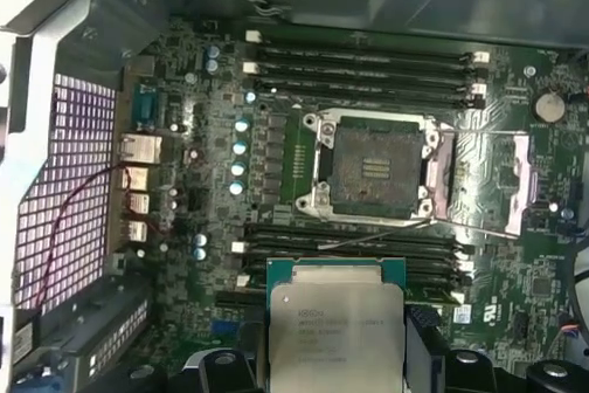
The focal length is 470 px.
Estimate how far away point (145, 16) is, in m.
0.236
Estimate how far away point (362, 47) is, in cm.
31.3
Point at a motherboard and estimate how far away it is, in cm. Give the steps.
Position in the image: (279, 139)
Edge pixels: (122, 190), (576, 212)
Span in pixels = sqrt((576 - 122)**2 + (212 - 190)**2) = 455 px
Real span ~ 30.2 cm
Depth = focal length * real span / span in pixels = 470 * 30.2 / 455 = 31.2 cm
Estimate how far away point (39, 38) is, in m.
0.175
